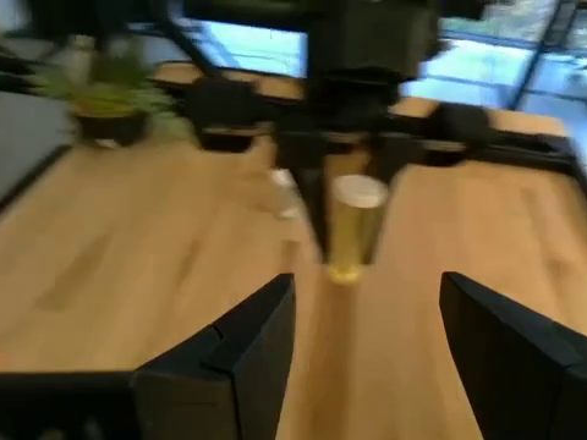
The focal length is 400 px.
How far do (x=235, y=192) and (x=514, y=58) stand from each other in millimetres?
3311

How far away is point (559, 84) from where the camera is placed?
9.037ft

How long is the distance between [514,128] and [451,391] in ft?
1.651

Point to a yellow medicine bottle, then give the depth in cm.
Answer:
[351, 232], 21.6 cm

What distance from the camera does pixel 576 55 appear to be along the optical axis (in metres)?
2.905

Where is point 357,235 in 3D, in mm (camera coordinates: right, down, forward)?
(36, 9, 219)

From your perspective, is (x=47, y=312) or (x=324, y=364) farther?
(x=47, y=312)

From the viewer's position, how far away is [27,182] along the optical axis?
514 millimetres

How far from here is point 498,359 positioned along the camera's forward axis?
7.2 centimetres

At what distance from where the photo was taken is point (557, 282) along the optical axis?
1.394 ft

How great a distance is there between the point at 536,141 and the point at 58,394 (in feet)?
2.350

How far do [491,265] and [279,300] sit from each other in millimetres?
426

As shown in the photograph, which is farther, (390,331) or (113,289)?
(113,289)

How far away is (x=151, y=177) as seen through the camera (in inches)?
20.85

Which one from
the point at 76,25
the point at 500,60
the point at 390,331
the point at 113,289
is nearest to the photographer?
the point at 390,331

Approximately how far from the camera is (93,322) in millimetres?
382

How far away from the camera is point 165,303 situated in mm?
397

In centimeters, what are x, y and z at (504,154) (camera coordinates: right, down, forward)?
(32.9, -10.2, 58.3)
